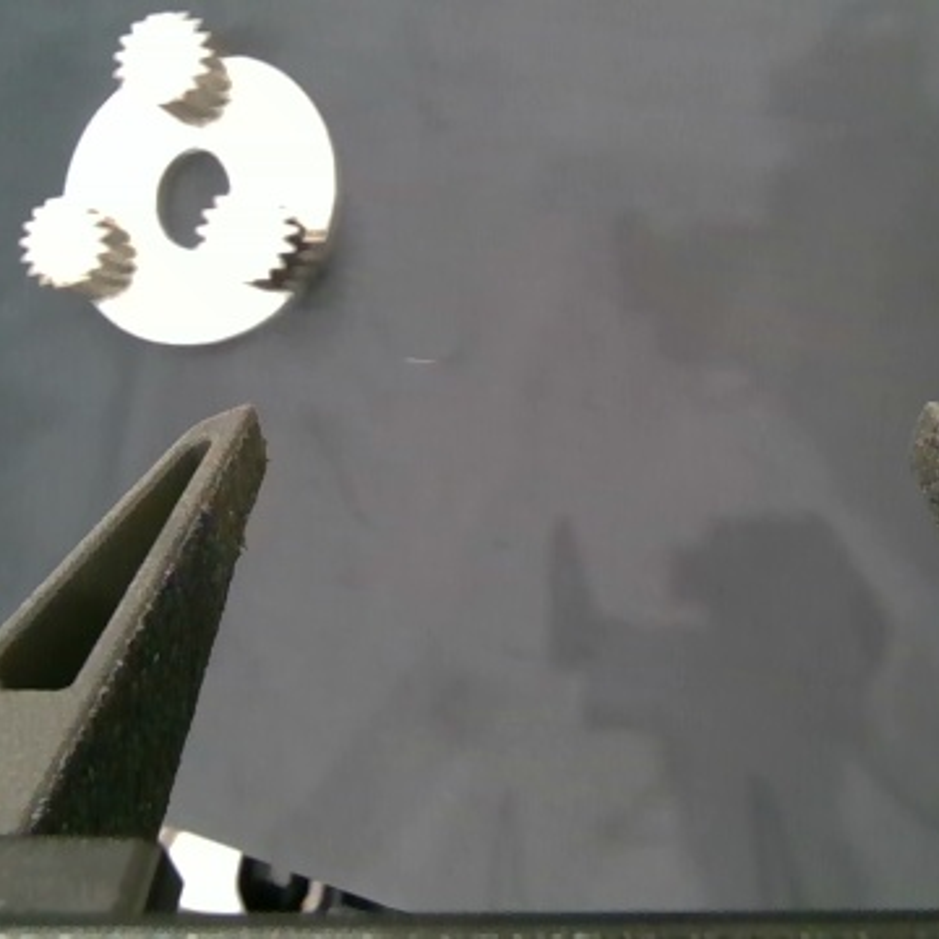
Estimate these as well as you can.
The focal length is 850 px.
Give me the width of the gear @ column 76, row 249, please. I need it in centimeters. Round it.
Roughly 5 cm
